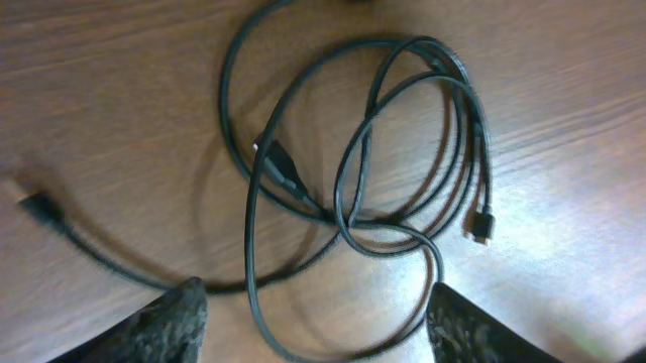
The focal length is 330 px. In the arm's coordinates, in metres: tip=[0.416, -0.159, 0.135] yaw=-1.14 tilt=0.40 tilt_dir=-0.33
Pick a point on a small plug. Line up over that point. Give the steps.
Small plug: pixel (281, 171)
Spot straight below the gripper: (266, 196)
Gap right in the picture ≈ 0.011 m
Gap up in the picture ≈ 0.017 m
Picture right, in the arm's axes = (cos(yaw), sin(yaw)) = (cos(-1.14), sin(-1.14)) = (0.418, -0.909)
Picture up, in the arm's axes = (-sin(yaw), cos(yaw)) = (0.909, 0.418)
Move = gap right × picture right + gap up × picture up = 0.011 × (0.418, -0.909) + 0.017 × (0.909, 0.418) = (0.020, -0.003) m
Goal = tip + move = (0.416, -0.159) + (0.020, -0.003) = (0.436, -0.162) m
Distance to move = √(0.020² + (-0.003)²) = 0.02022 m
Lined up already (within 0.02 m)? 0.02022 ≥ 0.02, so no
